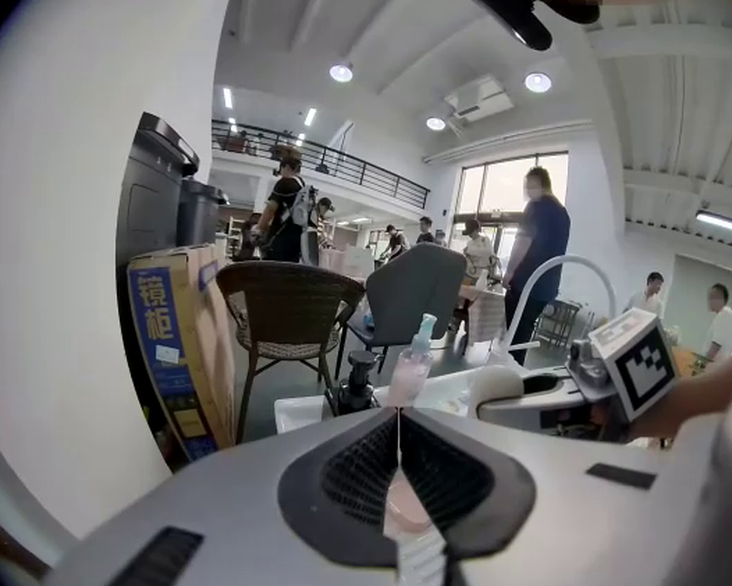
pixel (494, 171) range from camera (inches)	187
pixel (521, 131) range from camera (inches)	132
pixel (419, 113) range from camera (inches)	195
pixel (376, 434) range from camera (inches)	3
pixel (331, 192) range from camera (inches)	207
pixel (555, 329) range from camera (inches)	107
